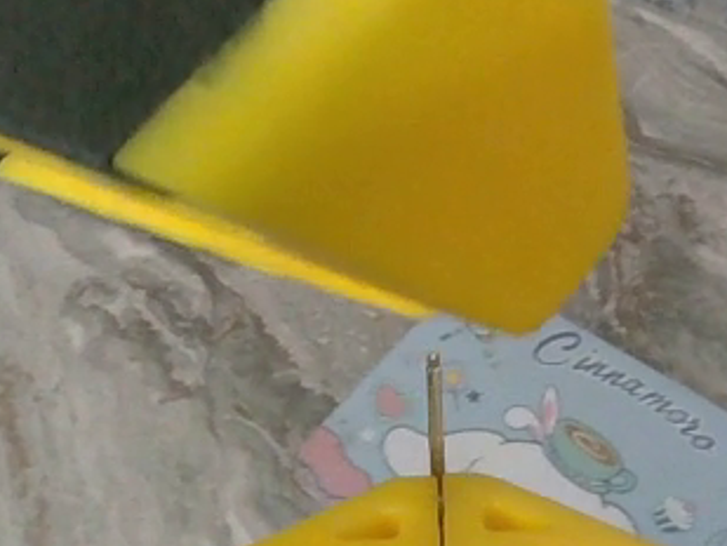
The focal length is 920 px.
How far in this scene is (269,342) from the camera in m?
0.499

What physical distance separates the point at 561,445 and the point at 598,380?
3.6 centimetres

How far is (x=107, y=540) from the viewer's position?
43.7 centimetres

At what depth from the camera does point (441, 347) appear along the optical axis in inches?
15.80

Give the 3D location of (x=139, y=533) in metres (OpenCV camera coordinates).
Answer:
(-0.100, 0.116, 0.439)

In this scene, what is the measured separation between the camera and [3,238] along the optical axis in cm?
55.9

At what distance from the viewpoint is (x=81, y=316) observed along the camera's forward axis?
0.519m

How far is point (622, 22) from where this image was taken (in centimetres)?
65.7

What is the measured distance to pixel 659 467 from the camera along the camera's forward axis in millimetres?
359

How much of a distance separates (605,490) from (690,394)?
58mm

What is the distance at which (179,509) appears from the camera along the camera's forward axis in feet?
1.458

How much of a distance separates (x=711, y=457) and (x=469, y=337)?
0.359 ft

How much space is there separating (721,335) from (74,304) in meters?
0.353

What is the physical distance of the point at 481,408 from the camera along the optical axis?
38.1cm

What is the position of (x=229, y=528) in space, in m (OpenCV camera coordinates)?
(-0.060, 0.114, 0.437)

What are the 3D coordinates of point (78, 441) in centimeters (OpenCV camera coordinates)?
(-13.8, 8.1, 47.1)
